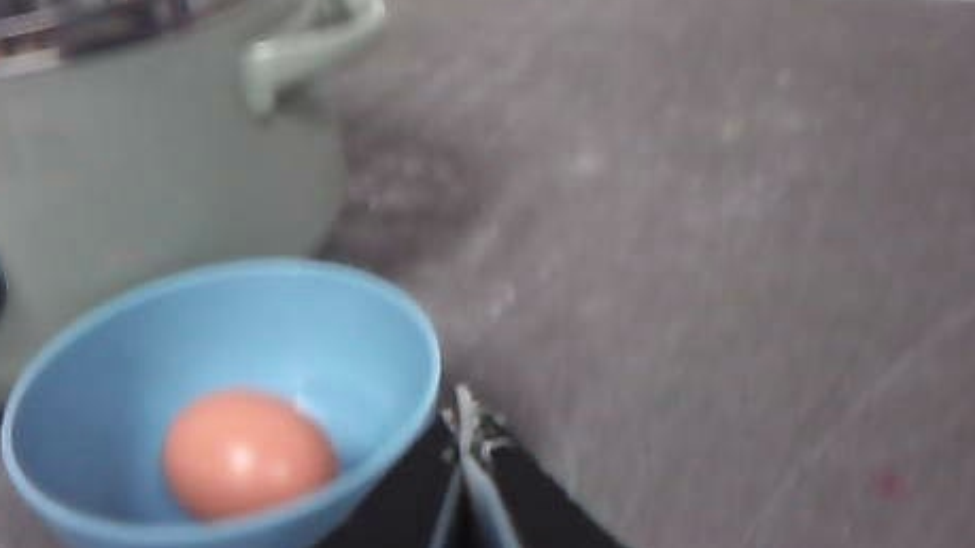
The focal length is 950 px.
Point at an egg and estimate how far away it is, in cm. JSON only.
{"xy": [241, 447], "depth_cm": 27.5}
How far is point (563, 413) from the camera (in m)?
0.331
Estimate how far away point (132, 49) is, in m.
0.291
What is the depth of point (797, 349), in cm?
35.3
